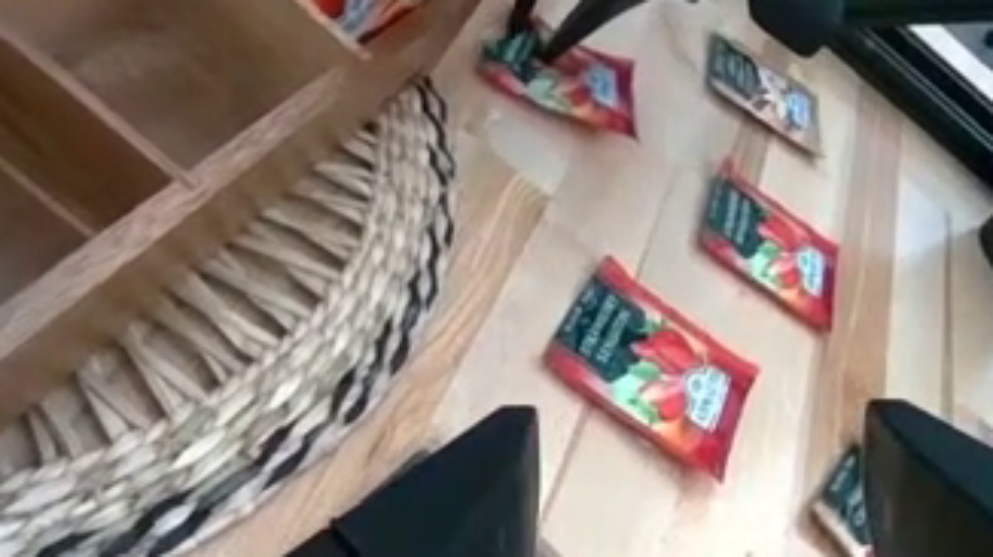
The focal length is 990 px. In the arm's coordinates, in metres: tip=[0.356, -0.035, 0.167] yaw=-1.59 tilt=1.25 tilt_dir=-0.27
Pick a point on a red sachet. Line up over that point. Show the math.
Red sachet: at (650, 366)
Going straight down, the gripper lands: below the picture
Offset right in the picture ≈ 0.108 m
Offset up in the picture ≈ 0.174 m
Picture right, in the arm's axes = (cos(yaw), sin(yaw)) = (cos(-1.59), sin(-1.59)) = (-0.019, -1.000)
Picture up, in the arm's axes = (-sin(yaw), cos(yaw)) = (1.000, -0.019)
Move = offset right × picture right + offset up × picture up = 0.108 × (-0.019, -1.000) + 0.174 × (1.000, -0.019) = (0.172, -0.111) m
Goal = tip + move = (0.356, -0.035) + (0.172, -0.111) = (0.528, -0.146) m
Distance to move = √(0.172² + (-0.111)²) = 0.205 m
Lined up before the move (within 0.02 m)? 0.205 ≥ 0.02, so no
